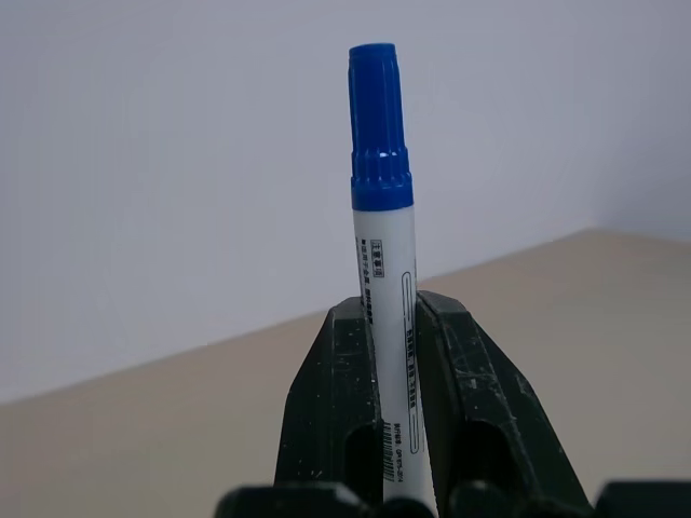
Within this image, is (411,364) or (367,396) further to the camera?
(411,364)

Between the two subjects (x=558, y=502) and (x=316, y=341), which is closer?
(x=558, y=502)

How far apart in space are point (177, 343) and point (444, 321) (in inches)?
22.55

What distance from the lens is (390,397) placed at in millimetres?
96

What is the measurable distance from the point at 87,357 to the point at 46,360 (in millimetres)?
44

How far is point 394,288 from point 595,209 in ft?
3.078

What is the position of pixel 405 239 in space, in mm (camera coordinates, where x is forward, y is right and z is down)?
(88, 12, -5)

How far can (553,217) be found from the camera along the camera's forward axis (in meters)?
0.832

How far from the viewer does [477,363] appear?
68 millimetres

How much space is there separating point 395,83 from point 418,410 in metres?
0.072

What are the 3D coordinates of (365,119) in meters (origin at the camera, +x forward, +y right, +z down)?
(0.084, 0.004, -0.028)

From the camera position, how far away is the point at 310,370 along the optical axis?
0.072 metres

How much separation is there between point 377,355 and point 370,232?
2.7 cm

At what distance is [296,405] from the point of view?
66mm

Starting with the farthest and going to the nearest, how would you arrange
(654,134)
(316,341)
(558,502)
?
(654,134) > (316,341) > (558,502)

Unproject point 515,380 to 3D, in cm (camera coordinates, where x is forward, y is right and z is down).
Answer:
(6.6, 2.7, 1.9)

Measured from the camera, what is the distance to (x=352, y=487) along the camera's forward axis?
0.194 feet

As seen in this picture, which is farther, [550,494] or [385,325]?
[385,325]

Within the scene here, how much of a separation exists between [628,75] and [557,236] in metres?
0.338

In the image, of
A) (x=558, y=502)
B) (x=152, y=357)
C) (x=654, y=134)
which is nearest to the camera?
(x=558, y=502)

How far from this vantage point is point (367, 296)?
92 millimetres

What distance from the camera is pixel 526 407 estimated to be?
6.2 centimetres

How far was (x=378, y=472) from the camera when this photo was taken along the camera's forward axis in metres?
0.063
